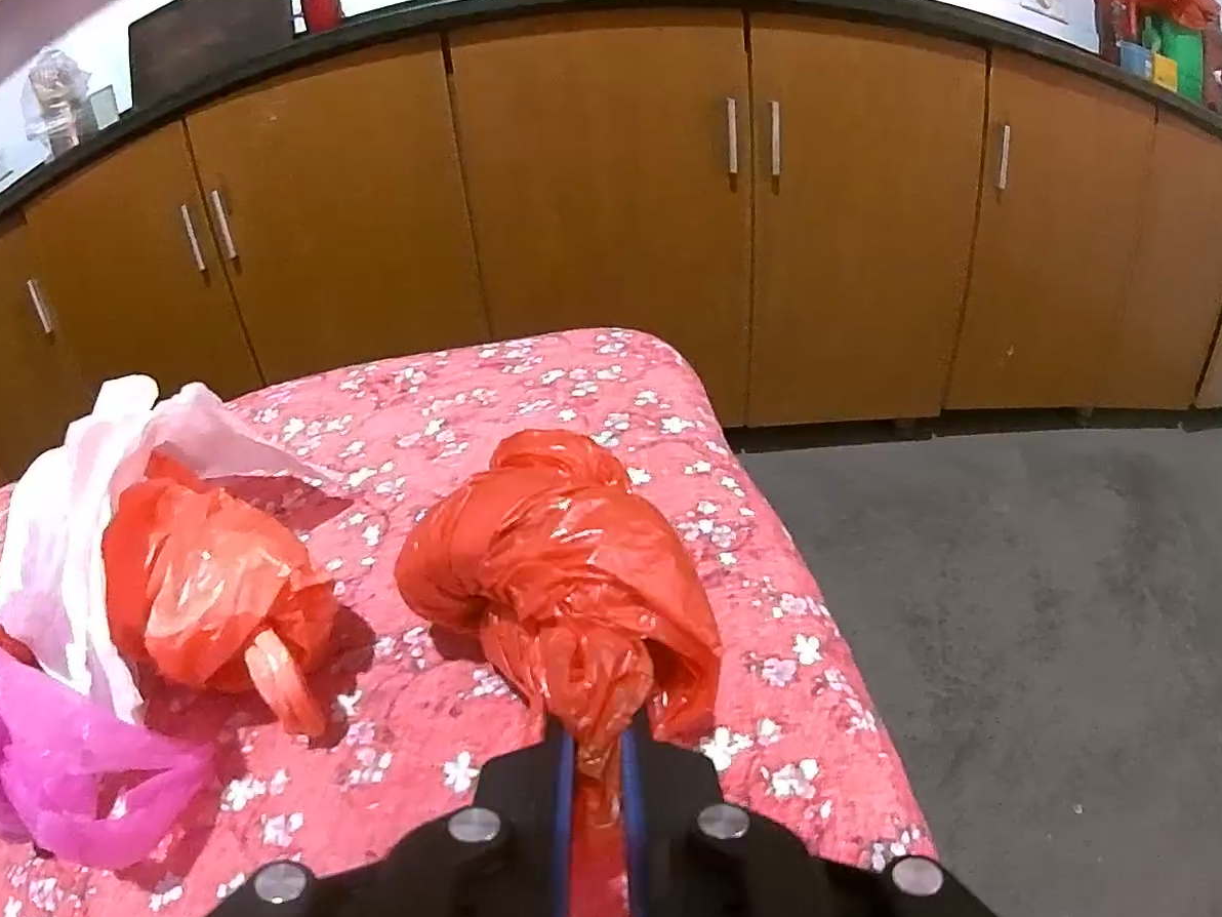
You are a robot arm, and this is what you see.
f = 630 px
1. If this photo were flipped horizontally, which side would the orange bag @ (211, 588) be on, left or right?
Right.
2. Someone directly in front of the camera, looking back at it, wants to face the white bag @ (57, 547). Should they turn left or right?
Right.
